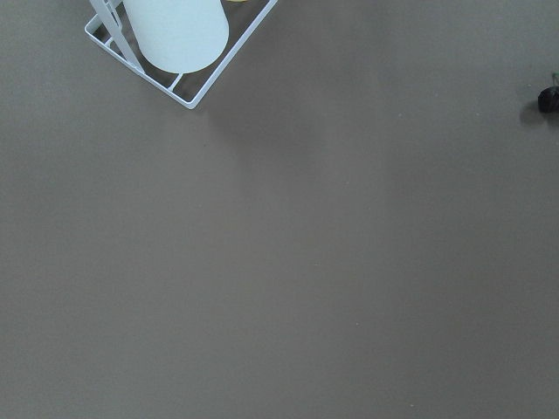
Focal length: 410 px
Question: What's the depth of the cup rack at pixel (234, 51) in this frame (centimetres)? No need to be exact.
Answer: around 42 cm

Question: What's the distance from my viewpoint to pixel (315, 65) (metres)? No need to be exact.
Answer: around 0.43 m

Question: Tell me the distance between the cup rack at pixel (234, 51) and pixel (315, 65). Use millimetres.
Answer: around 86 mm

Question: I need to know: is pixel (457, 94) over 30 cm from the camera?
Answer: yes

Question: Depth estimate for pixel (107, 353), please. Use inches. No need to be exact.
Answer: around 15 in

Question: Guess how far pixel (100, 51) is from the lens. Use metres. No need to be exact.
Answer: around 0.42 m

